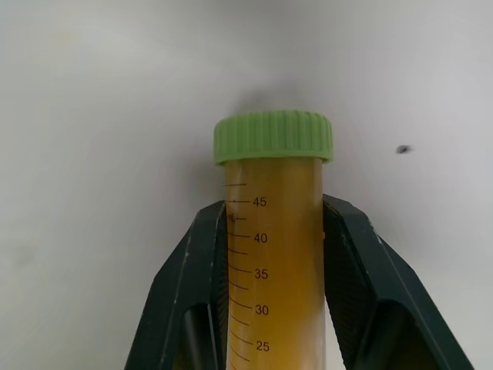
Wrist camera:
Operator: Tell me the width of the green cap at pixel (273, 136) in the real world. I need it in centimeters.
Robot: 1.2 cm
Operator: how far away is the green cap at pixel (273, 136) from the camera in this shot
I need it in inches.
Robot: 3.1 in
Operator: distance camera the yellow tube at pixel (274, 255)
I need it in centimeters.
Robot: 8.0 cm
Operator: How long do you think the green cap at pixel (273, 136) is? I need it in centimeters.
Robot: 3.4 cm
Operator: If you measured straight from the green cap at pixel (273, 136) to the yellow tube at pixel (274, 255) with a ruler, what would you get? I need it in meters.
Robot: 0.031 m
